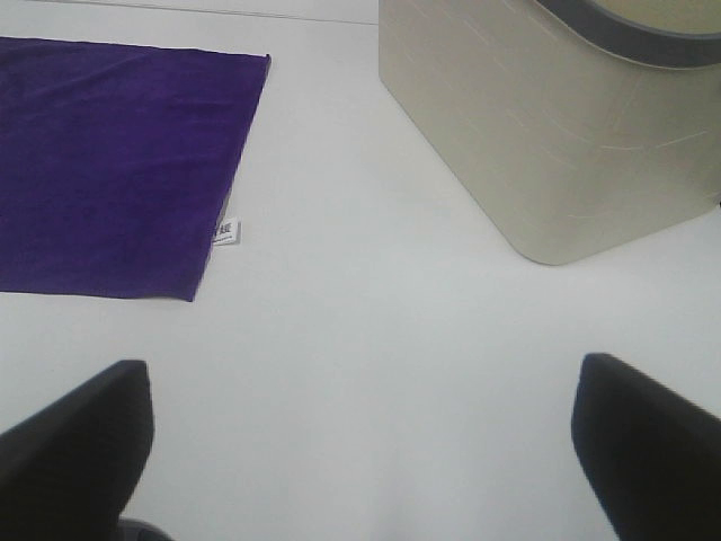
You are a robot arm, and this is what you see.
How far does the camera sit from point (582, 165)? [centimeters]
35.1
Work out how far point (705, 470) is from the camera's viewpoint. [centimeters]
8.0
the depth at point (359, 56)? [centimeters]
62.5
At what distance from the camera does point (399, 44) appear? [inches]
20.2
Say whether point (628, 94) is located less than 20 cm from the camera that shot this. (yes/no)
No.
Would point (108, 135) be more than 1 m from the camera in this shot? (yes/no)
No.
